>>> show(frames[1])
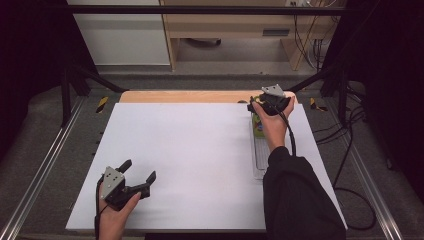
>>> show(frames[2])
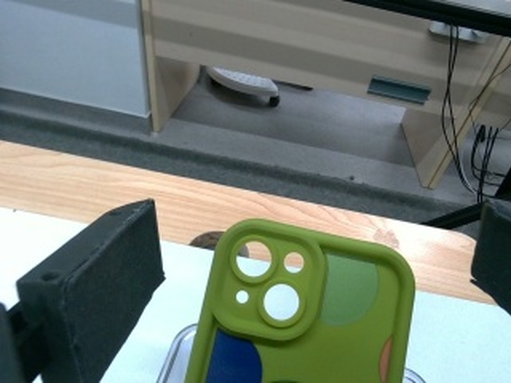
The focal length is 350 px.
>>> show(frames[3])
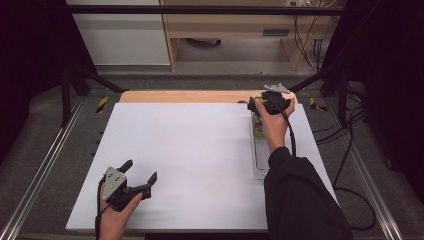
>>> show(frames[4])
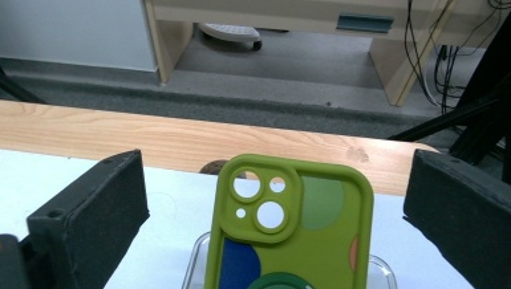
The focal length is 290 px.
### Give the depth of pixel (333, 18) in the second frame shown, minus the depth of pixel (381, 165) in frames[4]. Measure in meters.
0.770 metres

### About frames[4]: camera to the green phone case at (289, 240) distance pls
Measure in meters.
0.142 metres

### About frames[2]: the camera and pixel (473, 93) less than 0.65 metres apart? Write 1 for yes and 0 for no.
0

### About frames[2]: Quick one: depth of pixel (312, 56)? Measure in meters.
1.180 metres

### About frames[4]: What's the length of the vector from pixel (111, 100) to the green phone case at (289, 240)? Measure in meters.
1.456 metres

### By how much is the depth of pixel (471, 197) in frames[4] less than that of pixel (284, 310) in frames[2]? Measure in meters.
0.145 metres

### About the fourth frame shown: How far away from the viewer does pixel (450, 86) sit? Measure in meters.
1.442 metres

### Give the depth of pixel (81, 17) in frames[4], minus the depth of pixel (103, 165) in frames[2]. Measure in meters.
0.891 metres

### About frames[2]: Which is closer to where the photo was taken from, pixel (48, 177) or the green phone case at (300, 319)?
the green phone case at (300, 319)

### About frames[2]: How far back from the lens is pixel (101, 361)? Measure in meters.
0.068 metres

